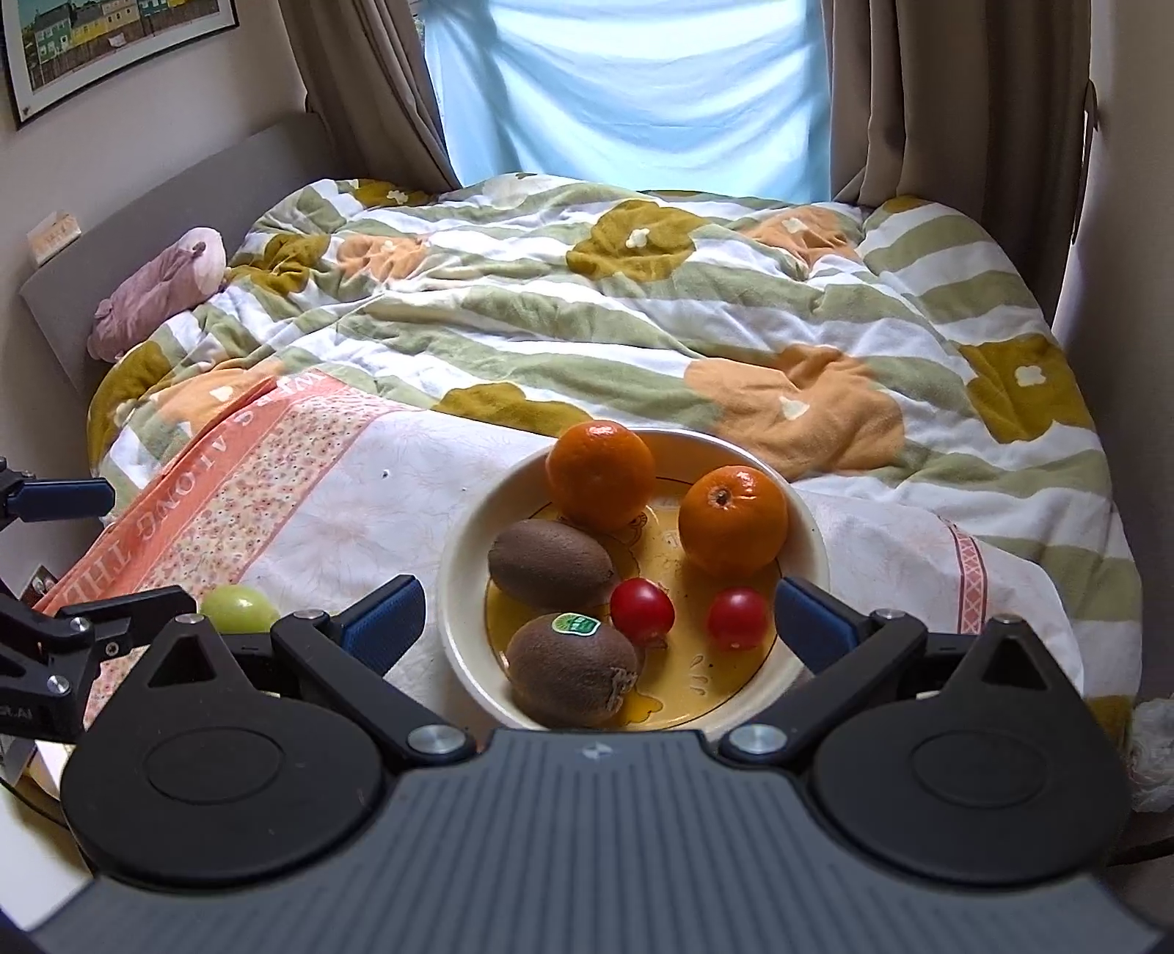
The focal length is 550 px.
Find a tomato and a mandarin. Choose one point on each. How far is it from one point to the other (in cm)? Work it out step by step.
Tomato: pixel (642, 610), depth ~ 25.2 cm
Mandarin: pixel (601, 472), depth ~ 29.5 cm
Offset across the image ~ 6.7 cm
Depth offset = 29.5 - 25.2 = 4.3 cm
Total distance = sqrt(offset across the image**2 + depth offset**2) = sqrt(6.7**2 + 4.3**2) = 8.0 cm
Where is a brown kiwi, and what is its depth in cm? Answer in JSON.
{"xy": [572, 671], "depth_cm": 22.1}
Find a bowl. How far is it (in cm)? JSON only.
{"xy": [682, 455], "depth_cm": 33.3}
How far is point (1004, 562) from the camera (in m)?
0.264
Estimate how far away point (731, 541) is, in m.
0.262
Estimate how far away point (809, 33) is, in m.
0.960
